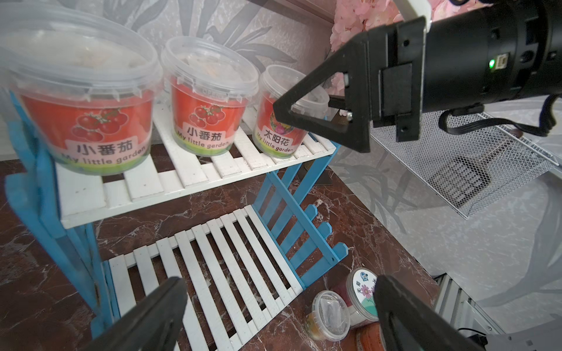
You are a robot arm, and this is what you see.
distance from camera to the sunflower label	20.0 cm.
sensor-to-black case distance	No black case in view.
